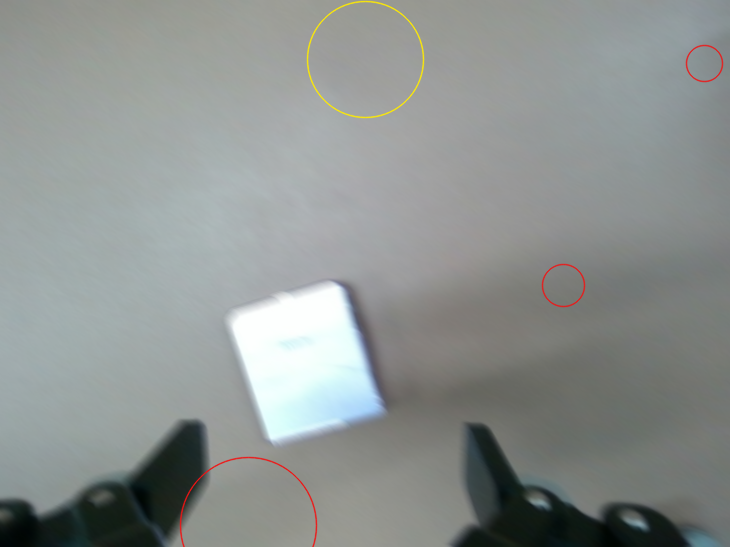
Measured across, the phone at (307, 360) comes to 80 mm.
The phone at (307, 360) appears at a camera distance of 282 mm.
